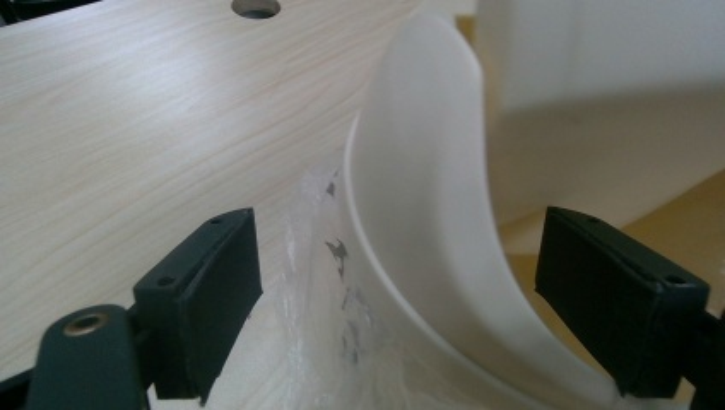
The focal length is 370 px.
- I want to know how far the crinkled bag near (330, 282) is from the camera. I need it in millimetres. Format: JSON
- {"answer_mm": 220}
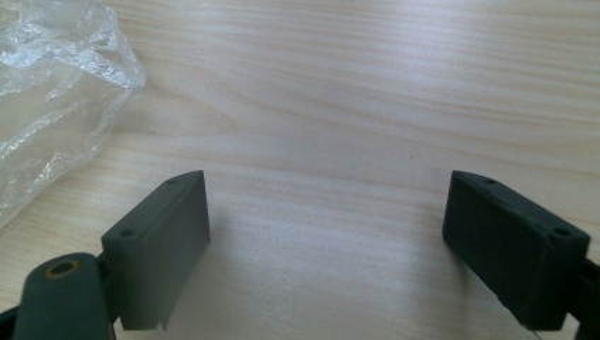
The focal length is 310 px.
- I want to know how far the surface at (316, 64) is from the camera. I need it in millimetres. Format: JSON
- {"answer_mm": 165}
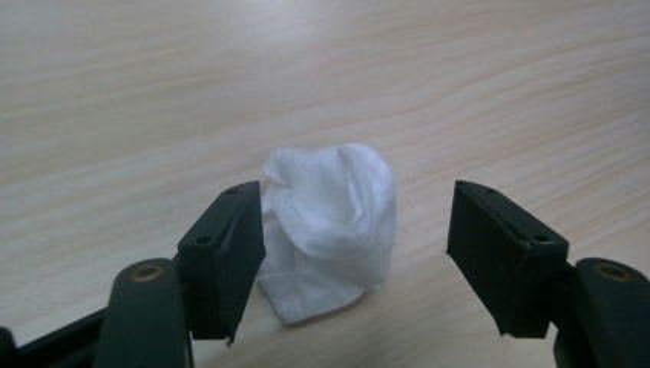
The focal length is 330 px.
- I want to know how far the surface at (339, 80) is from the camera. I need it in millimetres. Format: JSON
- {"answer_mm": 164}
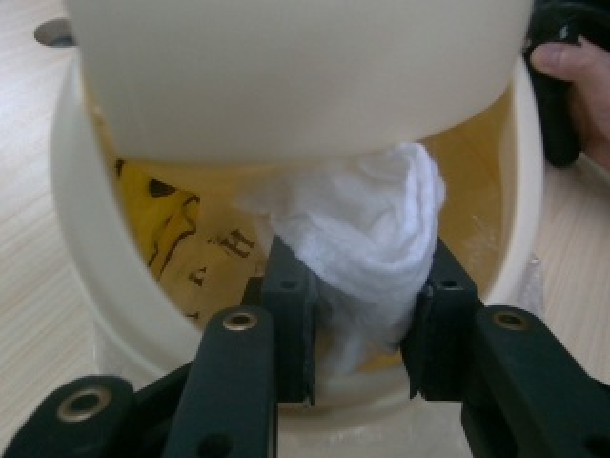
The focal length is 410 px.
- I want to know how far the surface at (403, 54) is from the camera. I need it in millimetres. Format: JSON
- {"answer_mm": 95}
